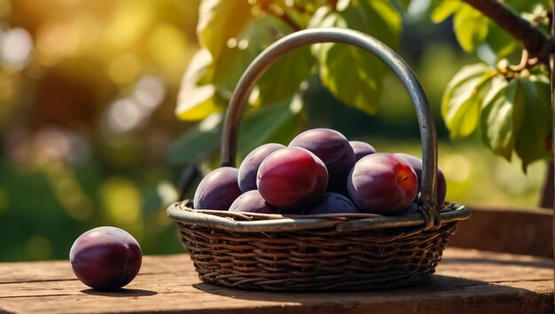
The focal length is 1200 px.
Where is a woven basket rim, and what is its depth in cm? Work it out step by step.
Position in the image: (304, 221)
Edges: (168, 215), (466, 218)
Span in the image = sqrt((466 - 168)**2 + (218 - 215)**2) = 298 px
True span ~ 18.9 cm
Depth = focal length * true span / span in the image = 1200 * 18.9 / 298 = 76.1 cm
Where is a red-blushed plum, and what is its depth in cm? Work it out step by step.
Position in the image: (105, 258)
Edges: (69, 257), (141, 258)
Span in the image = sqrt((141 - 69)**2 + (258 - 257)**2) = 72 px
True span ~ 4.9 cm
Depth = focal length * true span / span in the image = 1200 * 4.9 / 72 = 81.7 cm
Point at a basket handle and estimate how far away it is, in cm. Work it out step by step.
Position in the image: (375, 50)
Edges: (251, 64), (435, 140)
Span in the image = sqrt((435 - 251)**2 + (140 - 64)**2) = 199 px
True span ~ 13.5 cm
Depth = focal length * true span / span in the image = 1200 * 13.5 / 199 = 81.4 cm
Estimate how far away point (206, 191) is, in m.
0.82
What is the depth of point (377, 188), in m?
0.76
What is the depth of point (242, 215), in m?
0.77
